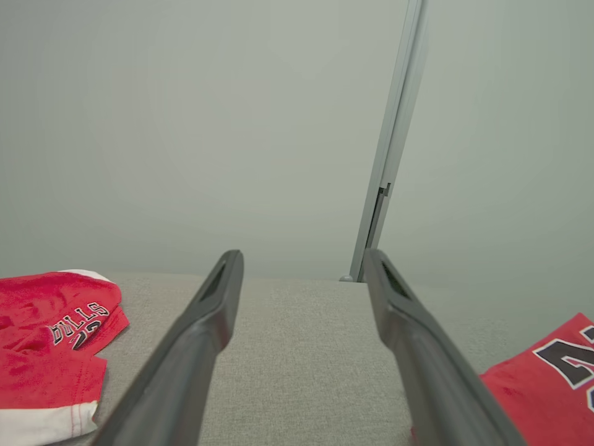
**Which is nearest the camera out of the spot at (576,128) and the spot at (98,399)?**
The spot at (98,399)

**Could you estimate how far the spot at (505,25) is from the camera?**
About 67.1 centimeters

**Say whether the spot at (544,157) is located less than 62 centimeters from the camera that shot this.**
No

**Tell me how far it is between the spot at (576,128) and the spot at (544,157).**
About 11.4 centimeters

